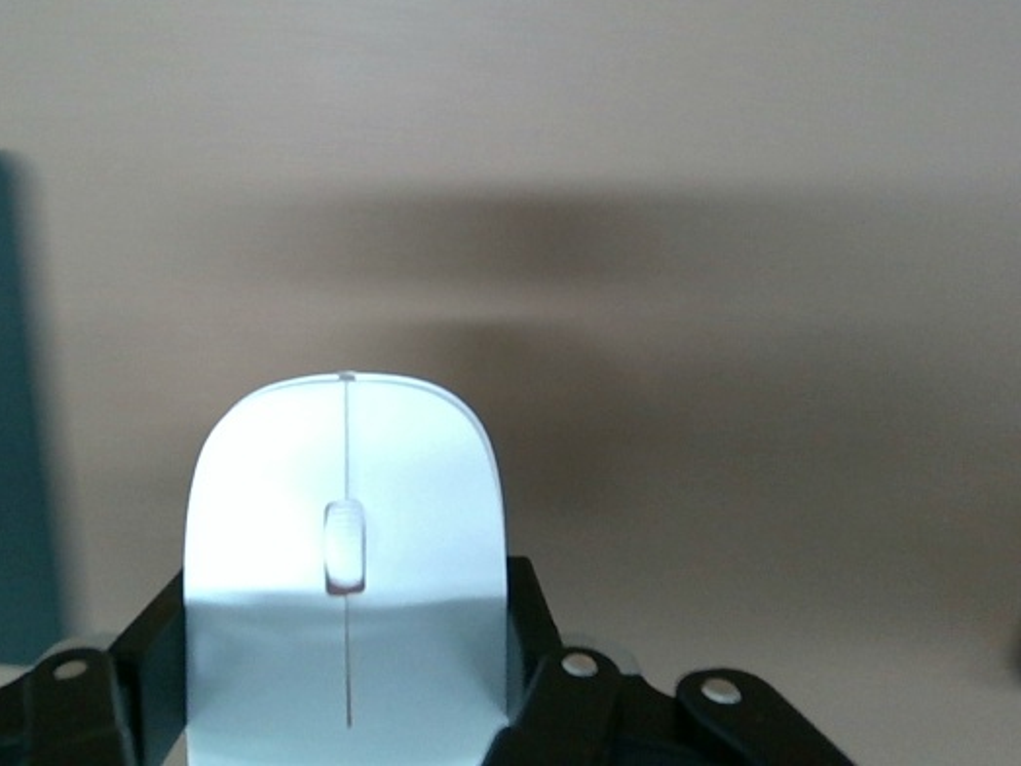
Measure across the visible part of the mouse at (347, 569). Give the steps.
True span ≈ 5.8 cm
Opposite edges: (184, 569), (505, 569)
Apparent span = 505 − 184 = 321 px
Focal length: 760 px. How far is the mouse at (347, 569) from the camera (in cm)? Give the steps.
Depth = focal length × true span ÷ apparent span = 760 × 5.8 ÷ 321 = 13.7 cm
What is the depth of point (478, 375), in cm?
26.1
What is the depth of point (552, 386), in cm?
26.0
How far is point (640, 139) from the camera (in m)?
0.235
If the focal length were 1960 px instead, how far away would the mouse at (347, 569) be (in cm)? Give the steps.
Depth = focal length × true span ÷ apparent span = 1960 × 5.8 ÷ 321 = 35.4 cm
